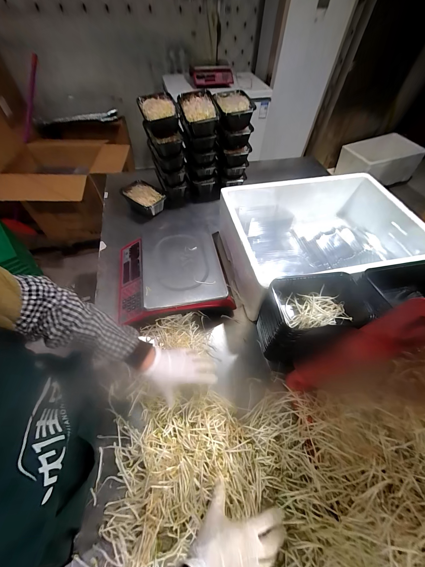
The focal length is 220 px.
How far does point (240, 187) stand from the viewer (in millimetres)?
743

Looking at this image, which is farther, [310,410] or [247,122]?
[247,122]

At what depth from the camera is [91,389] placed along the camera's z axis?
1.704ft

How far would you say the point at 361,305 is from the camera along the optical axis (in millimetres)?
461

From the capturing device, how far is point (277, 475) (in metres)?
0.447

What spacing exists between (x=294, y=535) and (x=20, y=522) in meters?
0.464

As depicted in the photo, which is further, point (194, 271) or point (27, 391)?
point (194, 271)

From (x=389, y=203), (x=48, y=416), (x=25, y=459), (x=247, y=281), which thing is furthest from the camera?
(x=389, y=203)

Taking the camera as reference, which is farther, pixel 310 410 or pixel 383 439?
pixel 310 410

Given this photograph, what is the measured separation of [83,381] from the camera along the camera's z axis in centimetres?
52.6

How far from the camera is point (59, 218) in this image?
64.76 inches

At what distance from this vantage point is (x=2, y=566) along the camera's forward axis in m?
0.181

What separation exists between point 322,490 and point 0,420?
1.746 ft

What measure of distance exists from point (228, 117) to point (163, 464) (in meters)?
1.020

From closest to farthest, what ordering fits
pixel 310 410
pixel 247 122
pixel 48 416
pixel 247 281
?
pixel 48 416 → pixel 310 410 → pixel 247 281 → pixel 247 122

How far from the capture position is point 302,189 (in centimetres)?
80.2

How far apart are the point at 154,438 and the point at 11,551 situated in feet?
0.990

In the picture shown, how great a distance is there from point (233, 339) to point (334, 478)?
347 millimetres

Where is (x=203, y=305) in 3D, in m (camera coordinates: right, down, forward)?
(-0.025, 0.060, 0.590)

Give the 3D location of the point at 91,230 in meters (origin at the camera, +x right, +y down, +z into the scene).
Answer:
(-0.937, -0.412, 1.709)

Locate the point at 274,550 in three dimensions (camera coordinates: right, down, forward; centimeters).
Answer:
(10.0, 42.9, 34.2)

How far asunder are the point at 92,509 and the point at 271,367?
475mm

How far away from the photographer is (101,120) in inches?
74.59
